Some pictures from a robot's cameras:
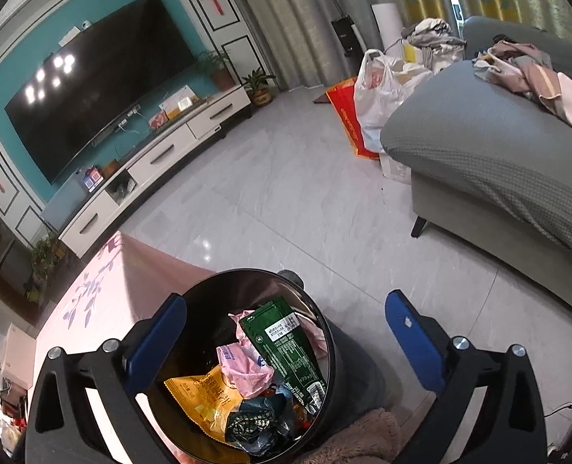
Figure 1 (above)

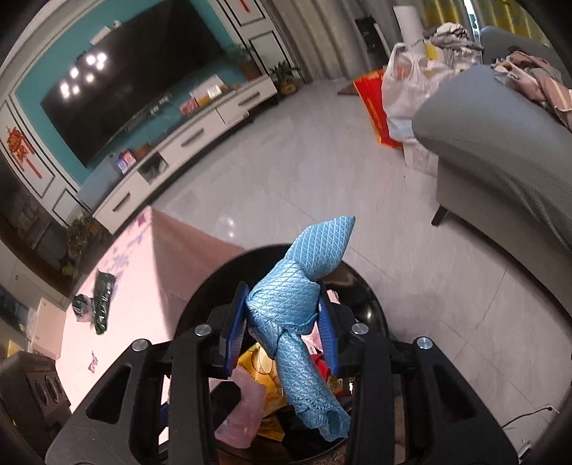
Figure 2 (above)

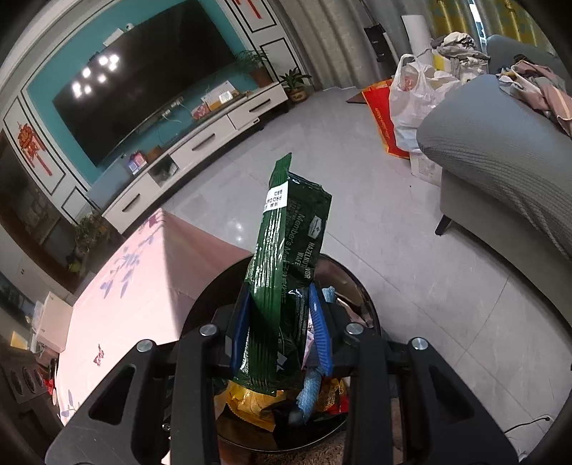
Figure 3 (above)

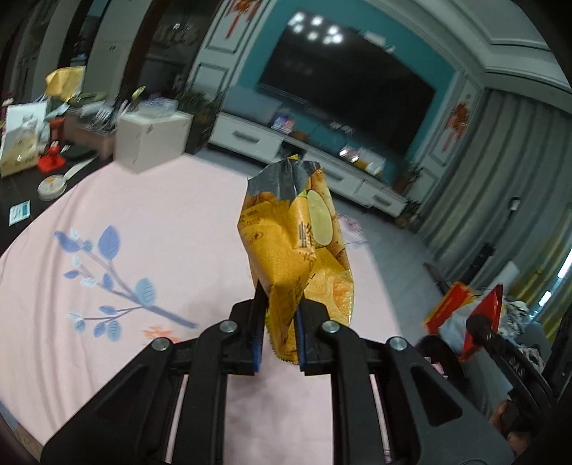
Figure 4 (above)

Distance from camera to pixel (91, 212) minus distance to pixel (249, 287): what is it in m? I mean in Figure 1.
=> 1.134m
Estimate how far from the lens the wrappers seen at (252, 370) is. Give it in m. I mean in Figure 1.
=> 0.211m
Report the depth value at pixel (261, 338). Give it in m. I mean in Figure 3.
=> 0.103m
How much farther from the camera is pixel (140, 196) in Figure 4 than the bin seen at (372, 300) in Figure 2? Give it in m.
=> 0.196m
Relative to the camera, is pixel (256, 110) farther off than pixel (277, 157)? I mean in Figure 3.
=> yes
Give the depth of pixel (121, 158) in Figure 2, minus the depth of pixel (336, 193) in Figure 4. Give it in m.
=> -0.651m
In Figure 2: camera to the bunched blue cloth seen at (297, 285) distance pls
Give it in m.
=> 0.105m
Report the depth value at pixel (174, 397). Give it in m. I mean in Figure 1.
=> 0.207m
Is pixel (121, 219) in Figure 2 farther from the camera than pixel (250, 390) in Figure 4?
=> yes
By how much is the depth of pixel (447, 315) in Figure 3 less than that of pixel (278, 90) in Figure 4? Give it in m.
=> 1.308m
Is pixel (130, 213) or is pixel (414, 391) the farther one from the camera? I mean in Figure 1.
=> pixel (130, 213)
